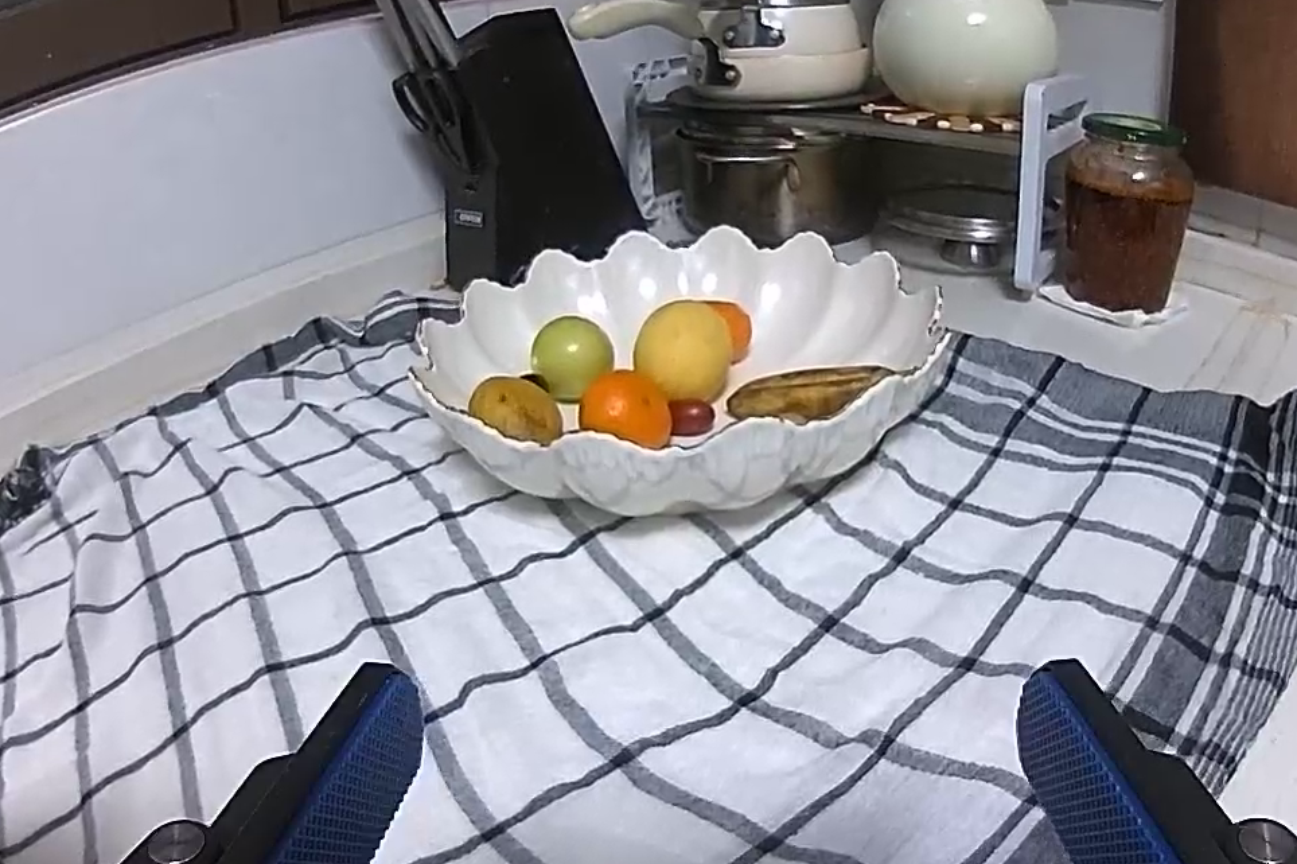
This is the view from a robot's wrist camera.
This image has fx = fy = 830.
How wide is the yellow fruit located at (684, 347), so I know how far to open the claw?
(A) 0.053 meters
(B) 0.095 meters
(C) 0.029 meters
A
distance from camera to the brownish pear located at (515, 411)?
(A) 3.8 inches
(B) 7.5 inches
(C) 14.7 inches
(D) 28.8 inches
C
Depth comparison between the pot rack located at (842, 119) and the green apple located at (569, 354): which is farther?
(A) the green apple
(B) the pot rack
B
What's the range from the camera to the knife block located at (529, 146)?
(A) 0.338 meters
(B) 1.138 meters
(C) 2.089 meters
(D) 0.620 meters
D
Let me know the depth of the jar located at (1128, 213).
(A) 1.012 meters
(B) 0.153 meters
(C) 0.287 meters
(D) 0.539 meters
D
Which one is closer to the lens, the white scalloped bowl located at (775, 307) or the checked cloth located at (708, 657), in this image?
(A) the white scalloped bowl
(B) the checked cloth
B
